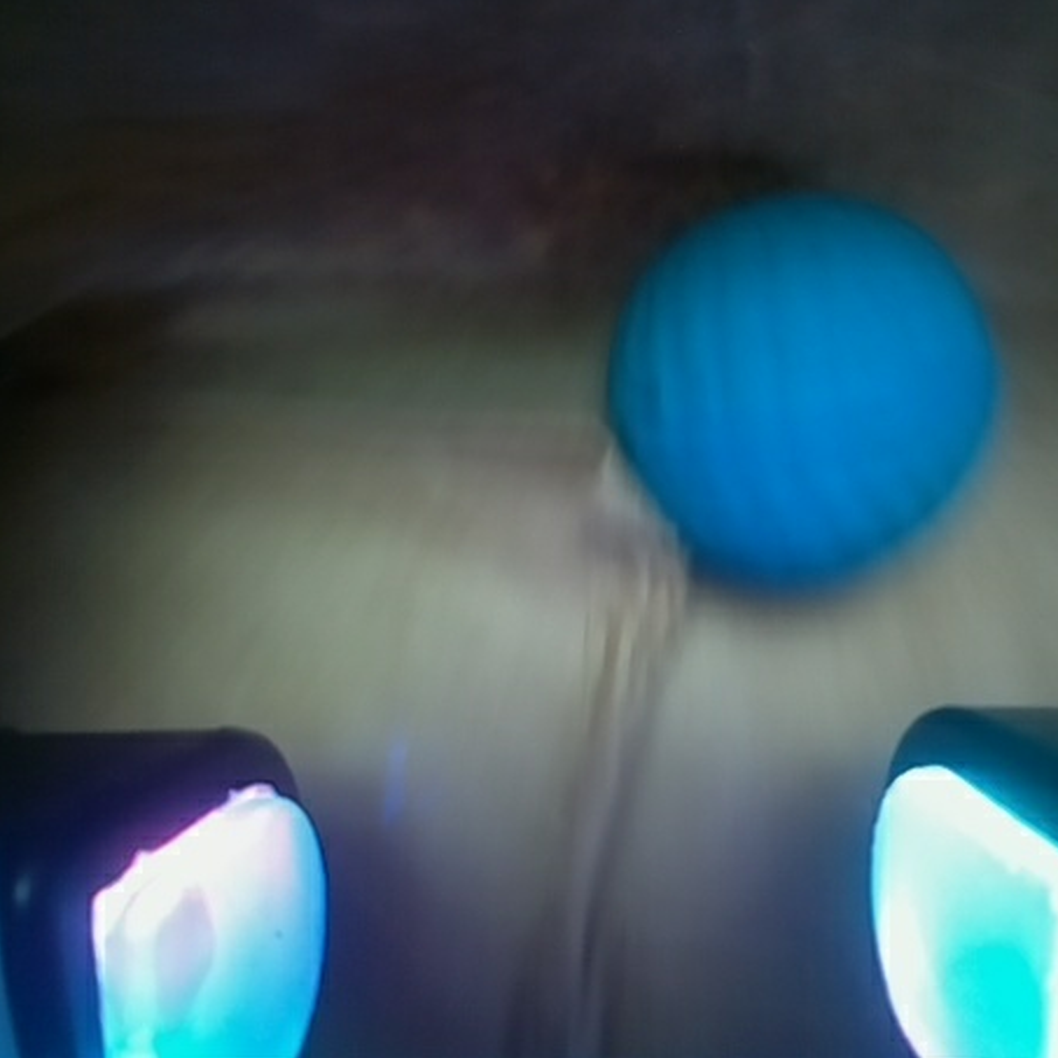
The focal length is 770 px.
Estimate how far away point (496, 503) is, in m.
0.09
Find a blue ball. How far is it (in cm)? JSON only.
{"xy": [804, 370], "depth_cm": 6.9}
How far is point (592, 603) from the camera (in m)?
0.09
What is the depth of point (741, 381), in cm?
7.0
